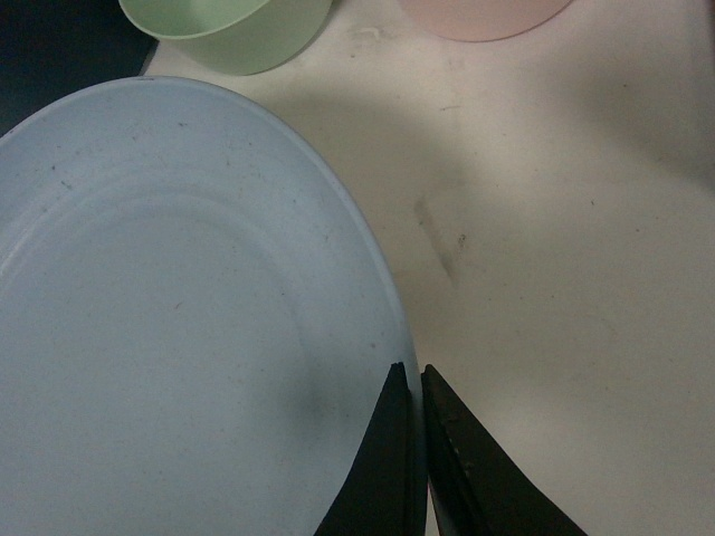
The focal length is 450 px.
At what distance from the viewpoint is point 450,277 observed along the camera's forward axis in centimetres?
18.8

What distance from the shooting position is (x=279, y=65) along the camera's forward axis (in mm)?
242

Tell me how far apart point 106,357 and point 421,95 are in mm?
174

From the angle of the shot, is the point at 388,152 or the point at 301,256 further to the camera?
the point at 388,152

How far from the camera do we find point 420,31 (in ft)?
0.722

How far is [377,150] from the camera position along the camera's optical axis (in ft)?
0.696

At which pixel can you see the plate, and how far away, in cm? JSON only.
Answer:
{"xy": [168, 335], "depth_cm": 14.4}

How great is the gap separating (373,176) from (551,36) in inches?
4.00

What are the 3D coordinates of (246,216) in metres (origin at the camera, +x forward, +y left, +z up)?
(0.142, 0.036, 0.018)

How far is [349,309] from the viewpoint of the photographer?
11.9 cm

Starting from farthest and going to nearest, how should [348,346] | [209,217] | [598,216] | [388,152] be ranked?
[388,152] > [598,216] > [209,217] > [348,346]

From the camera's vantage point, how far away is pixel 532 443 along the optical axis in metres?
0.164

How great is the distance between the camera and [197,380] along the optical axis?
137 millimetres

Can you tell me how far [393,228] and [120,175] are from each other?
0.111 m

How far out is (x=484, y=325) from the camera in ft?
0.587

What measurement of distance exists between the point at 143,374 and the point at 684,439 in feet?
0.590

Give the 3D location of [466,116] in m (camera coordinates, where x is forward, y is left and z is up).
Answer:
(0.202, -0.049, 0.072)

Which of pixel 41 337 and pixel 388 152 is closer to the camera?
pixel 41 337
